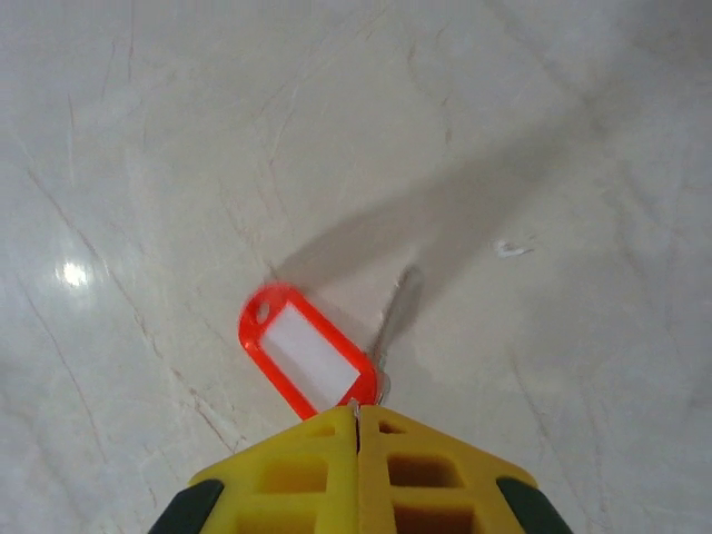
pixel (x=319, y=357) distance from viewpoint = 126 millimeters.
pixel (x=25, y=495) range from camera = 122 millimeters.
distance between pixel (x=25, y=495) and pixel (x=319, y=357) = 91 millimeters.
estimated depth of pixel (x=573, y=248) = 133 millimeters.
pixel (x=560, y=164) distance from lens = 135 millimeters.
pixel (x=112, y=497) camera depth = 123 millimeters.
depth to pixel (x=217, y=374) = 126 millimeters.
